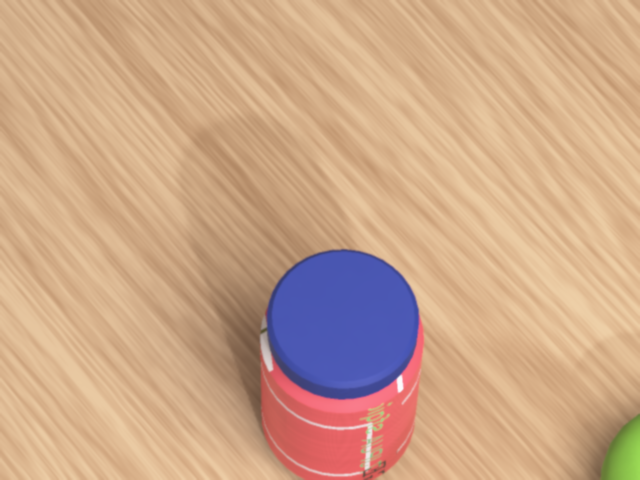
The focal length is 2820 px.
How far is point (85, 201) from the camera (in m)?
1.198
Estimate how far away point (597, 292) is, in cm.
118.3
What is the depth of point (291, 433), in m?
1.103
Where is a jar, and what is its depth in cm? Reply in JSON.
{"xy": [340, 366], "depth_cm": 105.3}
